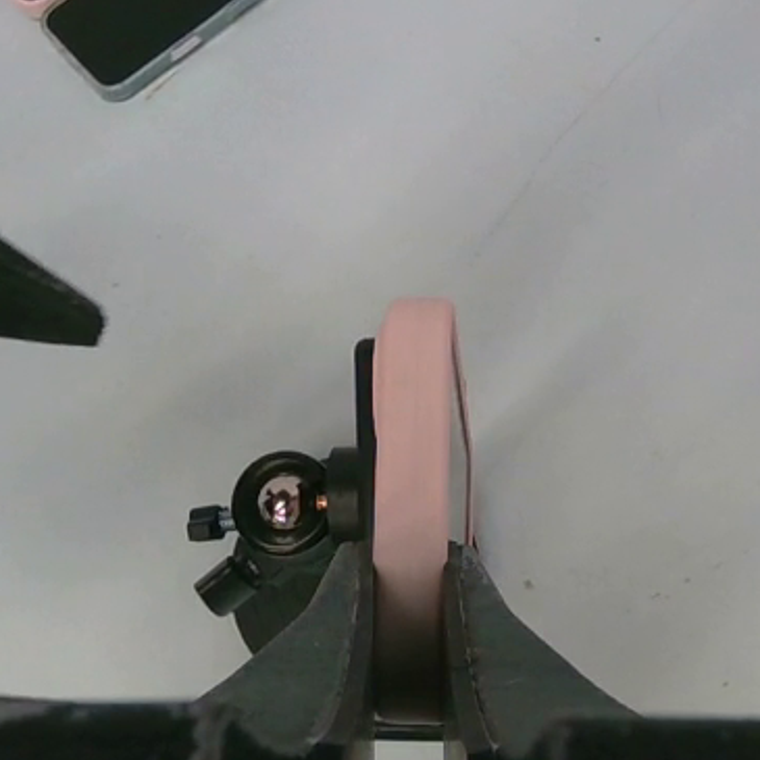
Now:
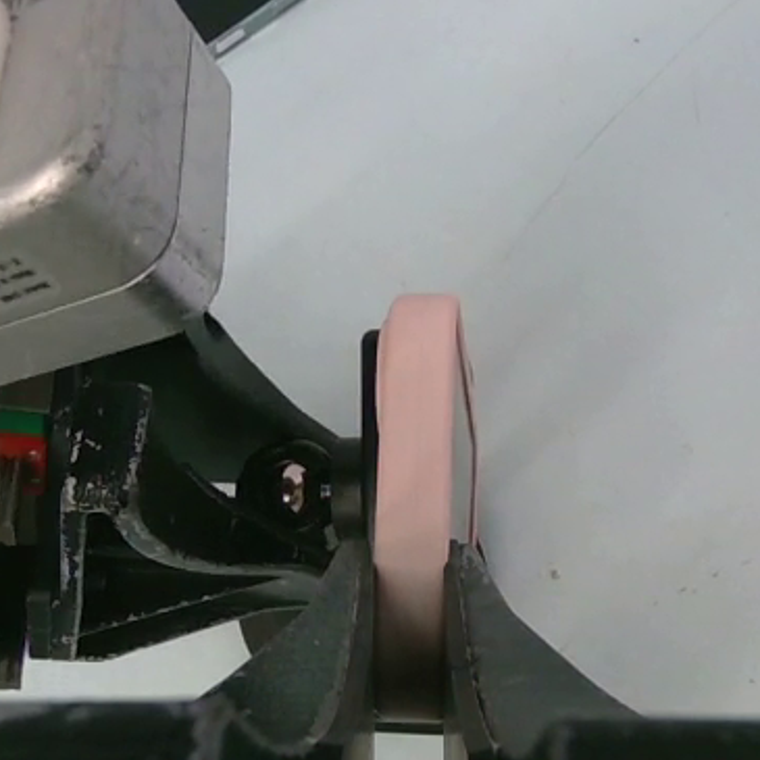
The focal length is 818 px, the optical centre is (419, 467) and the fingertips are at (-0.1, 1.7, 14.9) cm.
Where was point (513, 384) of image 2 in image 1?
[484, 386]
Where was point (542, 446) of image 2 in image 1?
[516, 449]
